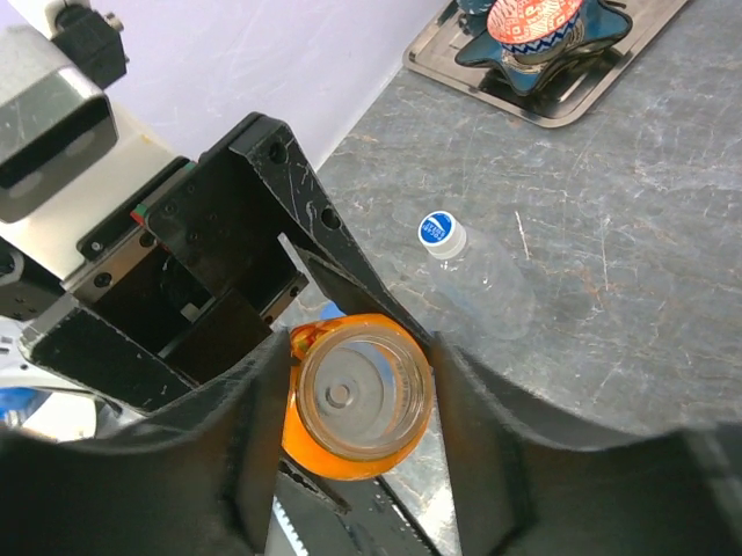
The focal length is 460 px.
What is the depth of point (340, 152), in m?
0.76
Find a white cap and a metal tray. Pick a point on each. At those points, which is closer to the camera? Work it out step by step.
White cap: pixel (442, 234), depth ≈ 32.5 cm
Metal tray: pixel (573, 92), depth ≈ 56.4 cm
Depths: 32.5 < 56.4
Closer: white cap
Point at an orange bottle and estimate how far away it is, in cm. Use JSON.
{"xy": [359, 410], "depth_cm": 13.6}
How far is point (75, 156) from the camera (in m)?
0.13
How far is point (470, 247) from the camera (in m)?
0.34
